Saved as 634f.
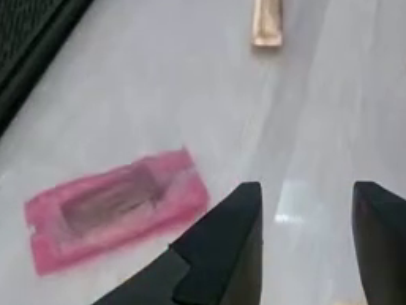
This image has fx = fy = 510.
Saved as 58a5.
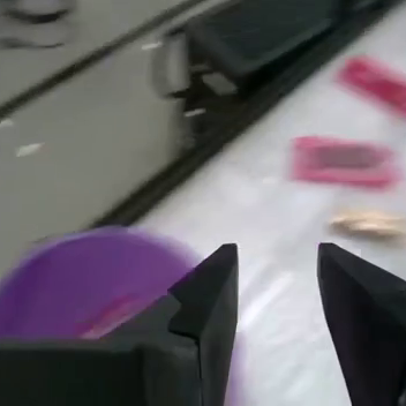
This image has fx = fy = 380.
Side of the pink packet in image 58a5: right.
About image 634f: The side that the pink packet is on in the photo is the left.
